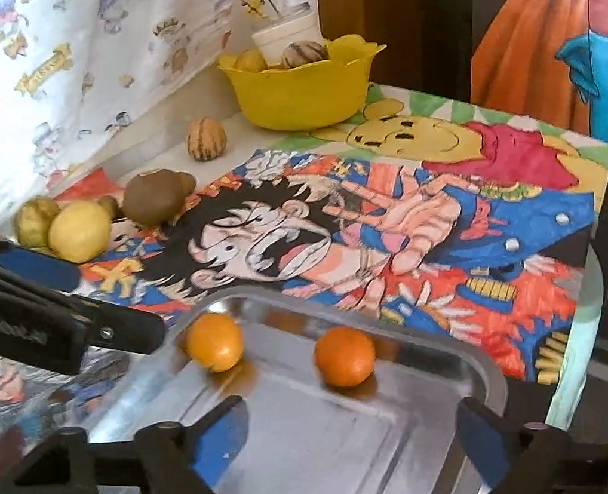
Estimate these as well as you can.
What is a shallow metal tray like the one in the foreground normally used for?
Holding, carrying or baking food
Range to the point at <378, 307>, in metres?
0.284
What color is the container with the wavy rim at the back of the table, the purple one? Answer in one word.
Yellow
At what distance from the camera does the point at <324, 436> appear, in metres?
0.213
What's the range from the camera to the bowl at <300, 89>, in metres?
0.495
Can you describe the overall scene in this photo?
A robot gripper reaches over a metal tray holding two orange fruits. Behind it, a table is covered with colorful cartoon pictures, with more round fruits and a yellow container on it. A white curtain with small cartoon prints hangs on the left.
